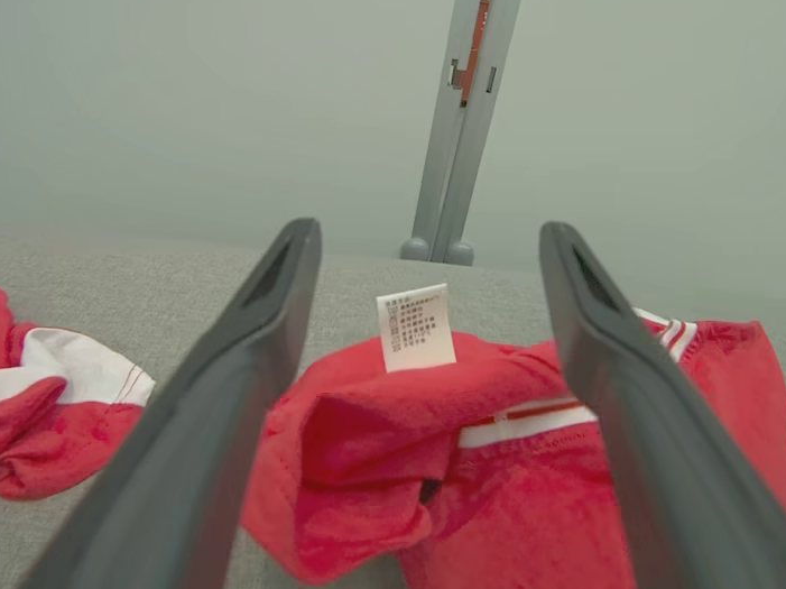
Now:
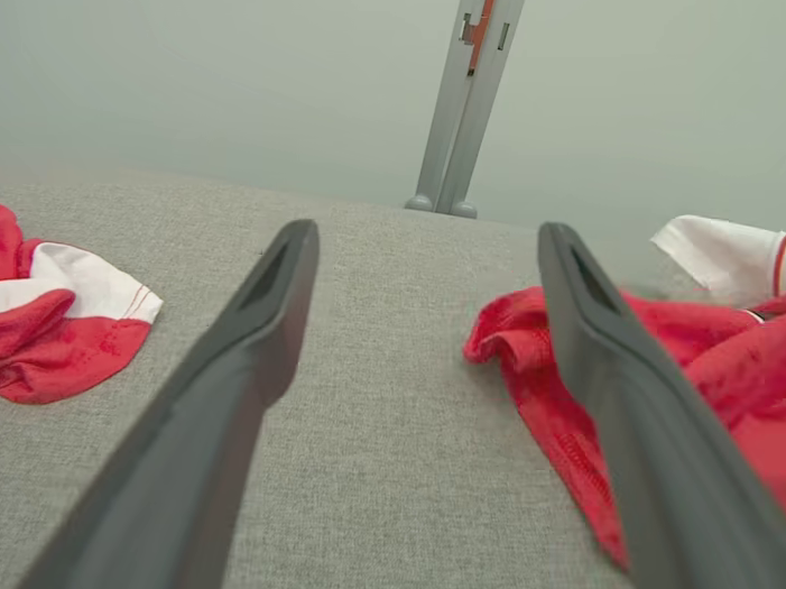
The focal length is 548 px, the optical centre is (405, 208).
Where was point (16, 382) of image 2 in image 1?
[7, 477]
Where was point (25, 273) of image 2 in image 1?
[16, 360]
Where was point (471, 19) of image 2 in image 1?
[459, 64]
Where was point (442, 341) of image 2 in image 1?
hidden
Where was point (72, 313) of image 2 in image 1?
[64, 399]
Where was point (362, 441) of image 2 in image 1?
hidden
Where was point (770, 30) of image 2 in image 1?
[754, 60]
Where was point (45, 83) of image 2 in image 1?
[39, 144]
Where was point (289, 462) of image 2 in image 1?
hidden
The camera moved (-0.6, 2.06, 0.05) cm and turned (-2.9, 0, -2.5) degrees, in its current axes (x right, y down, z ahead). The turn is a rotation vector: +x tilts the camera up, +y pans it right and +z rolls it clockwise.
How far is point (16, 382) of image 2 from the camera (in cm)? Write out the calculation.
Same point in image 1: (7, 477)
Lens distortion: too large to triangulate
Estimated depth ≈ 23.1 cm
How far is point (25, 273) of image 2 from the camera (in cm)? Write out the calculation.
Same point in image 1: (16, 360)
Lens distortion: too large to triangulate
Estimated depth ≈ 26.8 cm
